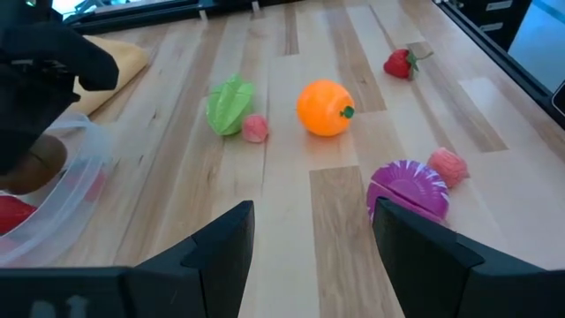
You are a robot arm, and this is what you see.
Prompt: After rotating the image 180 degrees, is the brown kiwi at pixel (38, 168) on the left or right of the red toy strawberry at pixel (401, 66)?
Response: right

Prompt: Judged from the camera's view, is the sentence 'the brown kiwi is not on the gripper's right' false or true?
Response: true

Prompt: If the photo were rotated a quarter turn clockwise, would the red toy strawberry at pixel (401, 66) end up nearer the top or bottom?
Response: bottom

